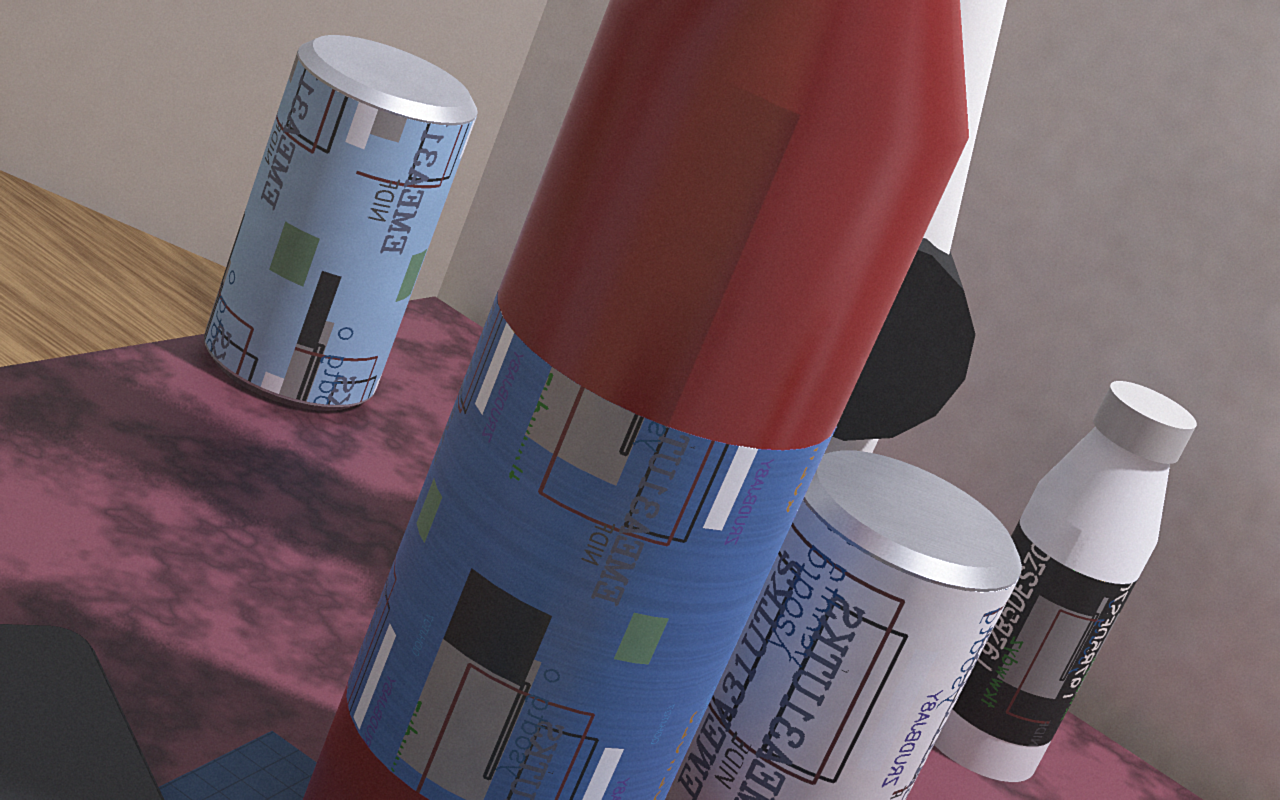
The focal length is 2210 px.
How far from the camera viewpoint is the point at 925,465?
0.852 meters

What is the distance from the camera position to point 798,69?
1.533 feet

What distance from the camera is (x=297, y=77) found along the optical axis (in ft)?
2.501

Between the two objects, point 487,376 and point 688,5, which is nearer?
point 688,5

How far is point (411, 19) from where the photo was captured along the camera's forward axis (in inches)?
119.82

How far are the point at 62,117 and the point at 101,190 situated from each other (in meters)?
0.117

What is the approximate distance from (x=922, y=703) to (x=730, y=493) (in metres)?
0.116

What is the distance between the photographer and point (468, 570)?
0.522m

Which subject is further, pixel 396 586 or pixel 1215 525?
pixel 1215 525

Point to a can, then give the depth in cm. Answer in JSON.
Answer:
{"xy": [338, 222], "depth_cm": 76.4}

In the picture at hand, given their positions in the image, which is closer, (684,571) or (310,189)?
(684,571)

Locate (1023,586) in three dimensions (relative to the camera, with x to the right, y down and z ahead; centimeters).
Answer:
(12.5, 6.1, 72.3)

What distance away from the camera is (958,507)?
2.001ft

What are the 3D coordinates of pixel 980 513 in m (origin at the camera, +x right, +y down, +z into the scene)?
(0.094, 0.031, 0.612)

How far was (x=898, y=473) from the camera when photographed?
616 millimetres

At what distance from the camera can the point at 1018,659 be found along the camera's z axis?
0.727 metres

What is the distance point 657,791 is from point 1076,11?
369 millimetres

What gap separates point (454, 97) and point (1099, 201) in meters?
0.235
